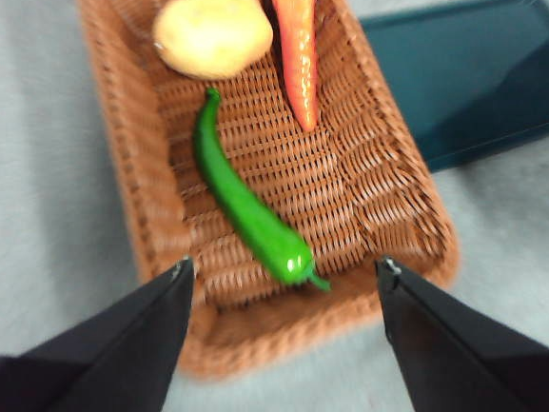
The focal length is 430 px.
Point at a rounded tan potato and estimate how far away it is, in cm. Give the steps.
Position in the image: (212, 32)
Endpoints: (159, 53), (264, 15)
Size in pixels = sqrt((264 - 159)^2 + (53 - 15)^2) = 112 px
Physical size: about 8.3 cm
Distance = focal length * physical size / size in pixels = 430 * 8.3 / 112 = 31.9 cm
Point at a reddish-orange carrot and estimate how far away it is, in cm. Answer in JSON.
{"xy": [297, 27], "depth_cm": 33.1}
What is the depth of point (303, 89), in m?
0.338
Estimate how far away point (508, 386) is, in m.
0.070
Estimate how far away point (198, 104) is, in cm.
34.2
